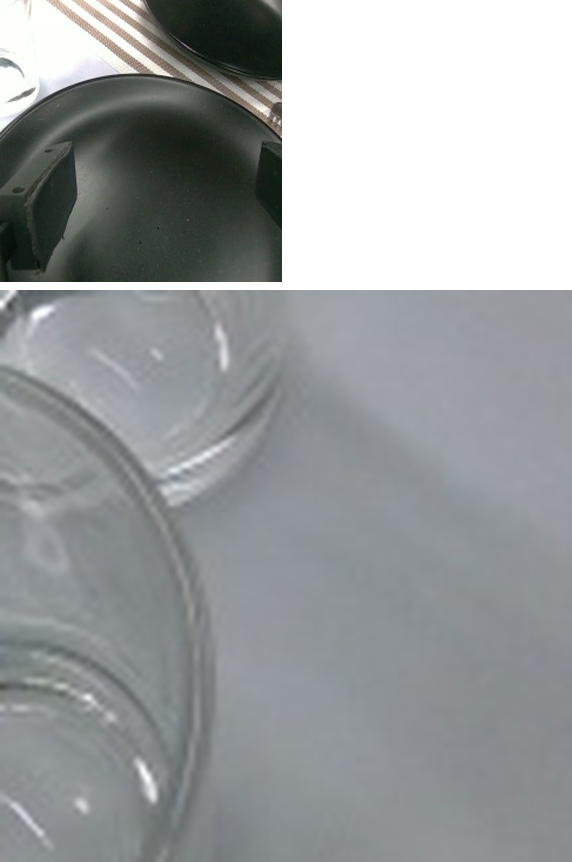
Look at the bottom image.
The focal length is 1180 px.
**Question:** Could you estimate how far the surface at (326, 476) is from the camera (millimetres)?
**Answer:** About 204 millimeters.

**Question:** If you stretched a string from the surface at (67, 659) straight to the surface at (154, 357), how long would it be (millimetres)?
**Answer:** About 55 millimeters.

**Question:** What is the direct line distance between the surface at (494, 437) and the surface at (83, 719) (millimetres)?
**Answer:** About 84 millimeters.

**Question:** Give the depth of the surface at (154, 357) relative to the camera. Measure in millimetres.
**Answer:** About 202 millimeters.

**Question:** Depth estimate for the surface at (35, 642), please. Measure in millimetres.
**Answer:** About 193 millimeters.

**Question:** Work out how far the surface at (494, 437) is from the camera's viewpoint. Measure in millimetres.
**Answer:** About 206 millimeters.

**Question:** Please report the distance between the lens and the surface at (83, 719). Measure in millimetres.
**Answer:** About 189 millimeters.

